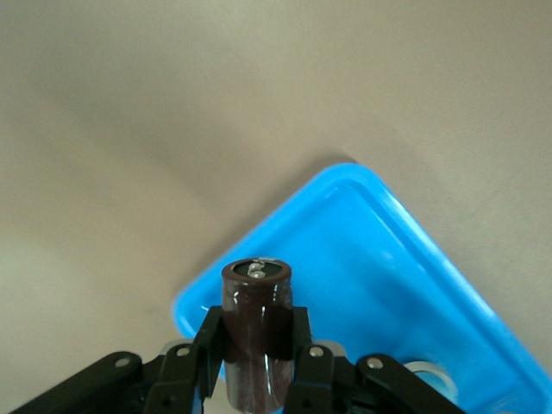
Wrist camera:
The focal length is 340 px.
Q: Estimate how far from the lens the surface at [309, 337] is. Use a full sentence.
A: The surface at [309, 337] is at a depth of 131 millimeters.
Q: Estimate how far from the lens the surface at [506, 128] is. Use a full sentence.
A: The surface at [506, 128] is at a depth of 297 millimeters.
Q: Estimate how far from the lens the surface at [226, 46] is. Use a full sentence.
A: The surface at [226, 46] is at a depth of 319 millimeters.
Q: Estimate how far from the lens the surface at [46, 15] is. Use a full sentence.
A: The surface at [46, 15] is at a depth of 341 millimeters.
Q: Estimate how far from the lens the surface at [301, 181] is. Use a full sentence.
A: The surface at [301, 181] is at a depth of 336 millimeters.
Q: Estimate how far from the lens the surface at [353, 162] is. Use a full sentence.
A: The surface at [353, 162] is at a depth of 324 millimeters.
